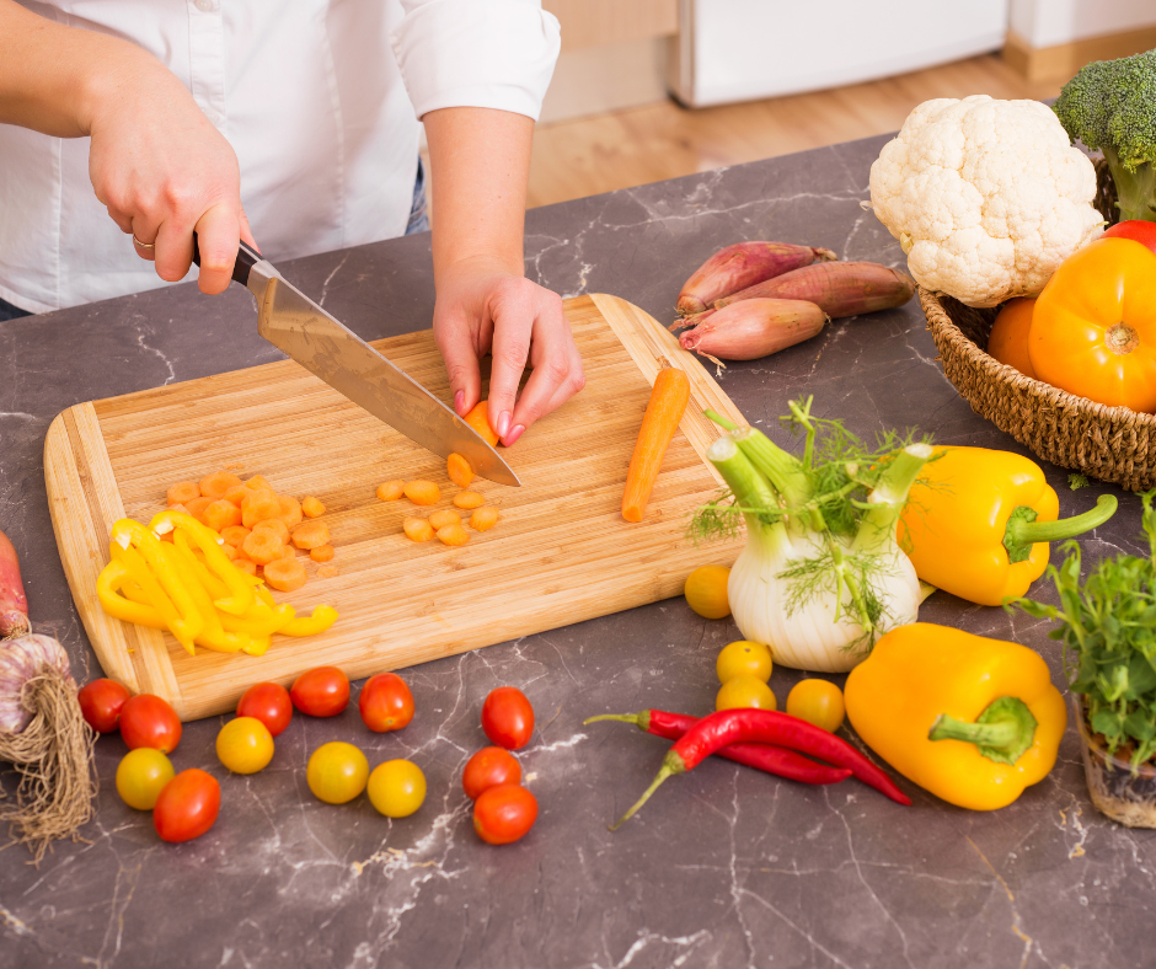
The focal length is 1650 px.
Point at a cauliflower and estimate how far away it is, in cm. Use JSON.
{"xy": [984, 196], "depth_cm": 99.8}
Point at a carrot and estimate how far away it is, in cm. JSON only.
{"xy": [654, 438], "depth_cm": 102.1}
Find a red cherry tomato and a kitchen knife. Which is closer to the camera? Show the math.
Red cherry tomato: at (187, 806), depth ≈ 82.1 cm
Kitchen knife: at (358, 368), depth ≈ 100.9 cm
Comparison: 82.1 < 100.9
Closer to the camera: red cherry tomato
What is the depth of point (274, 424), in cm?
107.4
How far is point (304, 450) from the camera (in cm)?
105.3
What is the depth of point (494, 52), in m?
1.145
